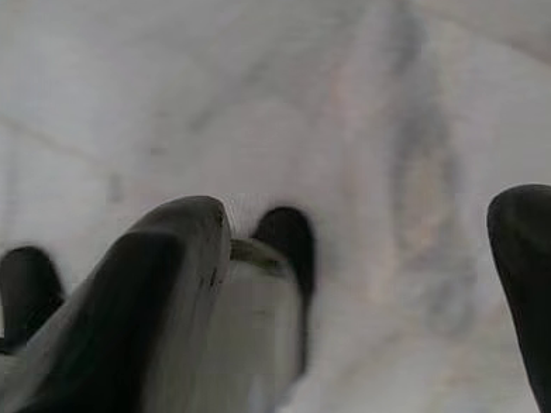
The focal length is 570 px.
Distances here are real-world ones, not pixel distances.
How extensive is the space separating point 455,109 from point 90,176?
1.393 ft

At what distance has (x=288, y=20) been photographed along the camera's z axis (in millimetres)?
626

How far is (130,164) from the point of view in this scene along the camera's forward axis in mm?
666

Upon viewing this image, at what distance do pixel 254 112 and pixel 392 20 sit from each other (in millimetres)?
186

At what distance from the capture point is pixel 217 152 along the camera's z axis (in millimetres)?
649

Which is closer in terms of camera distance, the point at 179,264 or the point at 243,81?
the point at 179,264

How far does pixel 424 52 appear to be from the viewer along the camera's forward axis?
23.91 inches

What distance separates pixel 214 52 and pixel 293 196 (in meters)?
0.19

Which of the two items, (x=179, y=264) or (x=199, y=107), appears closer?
(x=179, y=264)

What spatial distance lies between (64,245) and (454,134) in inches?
18.35

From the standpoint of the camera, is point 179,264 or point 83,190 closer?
point 179,264

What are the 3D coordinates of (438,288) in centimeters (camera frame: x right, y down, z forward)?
(18.2, 9.0, 62.4)

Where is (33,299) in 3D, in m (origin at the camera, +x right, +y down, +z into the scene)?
(-0.269, 0.102, 0.661)

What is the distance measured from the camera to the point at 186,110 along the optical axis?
25.64 inches

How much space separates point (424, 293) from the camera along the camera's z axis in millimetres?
626

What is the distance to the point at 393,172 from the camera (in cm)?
62.2

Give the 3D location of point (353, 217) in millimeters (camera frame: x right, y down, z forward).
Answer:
(87, 12, 632)

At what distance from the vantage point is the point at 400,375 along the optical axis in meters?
0.64

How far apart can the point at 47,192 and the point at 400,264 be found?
0.42 meters

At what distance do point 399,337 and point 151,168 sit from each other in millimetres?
340

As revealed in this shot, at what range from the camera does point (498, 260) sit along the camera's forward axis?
0.10 metres
